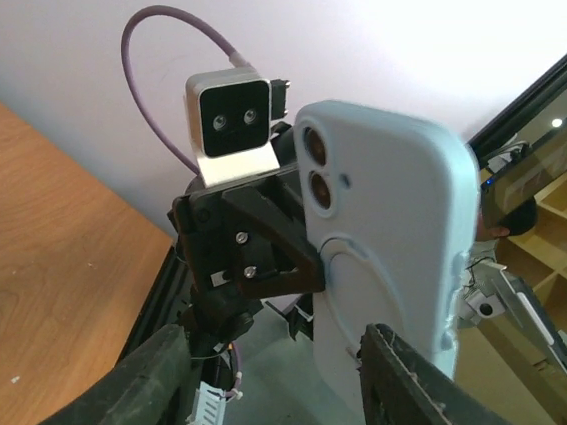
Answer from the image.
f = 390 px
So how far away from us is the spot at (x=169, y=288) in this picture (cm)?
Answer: 63.3 cm.
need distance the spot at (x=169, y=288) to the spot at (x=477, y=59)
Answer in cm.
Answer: 68.2 cm.
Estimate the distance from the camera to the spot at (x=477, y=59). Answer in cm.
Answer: 72.0 cm.
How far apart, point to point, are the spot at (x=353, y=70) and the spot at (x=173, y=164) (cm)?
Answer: 38.3 cm.
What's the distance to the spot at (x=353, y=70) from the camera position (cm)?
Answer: 71.7 cm.
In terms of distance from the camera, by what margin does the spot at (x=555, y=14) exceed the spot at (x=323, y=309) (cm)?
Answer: 51.3 cm.
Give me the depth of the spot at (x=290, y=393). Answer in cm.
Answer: 68.1 cm.
